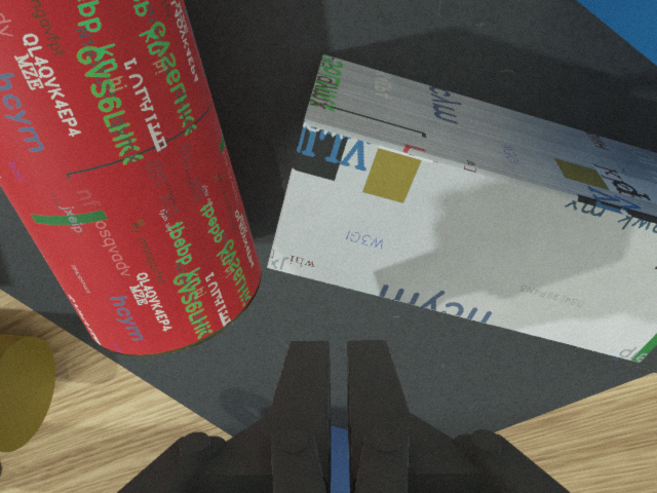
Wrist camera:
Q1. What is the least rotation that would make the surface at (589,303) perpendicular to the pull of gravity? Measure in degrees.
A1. approximately 0 degrees

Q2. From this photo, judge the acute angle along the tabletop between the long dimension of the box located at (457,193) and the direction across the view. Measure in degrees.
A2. approximately 15 degrees

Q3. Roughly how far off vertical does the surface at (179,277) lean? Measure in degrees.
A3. approximately 56 degrees

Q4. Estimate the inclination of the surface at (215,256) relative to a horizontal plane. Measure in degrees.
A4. approximately 59 degrees

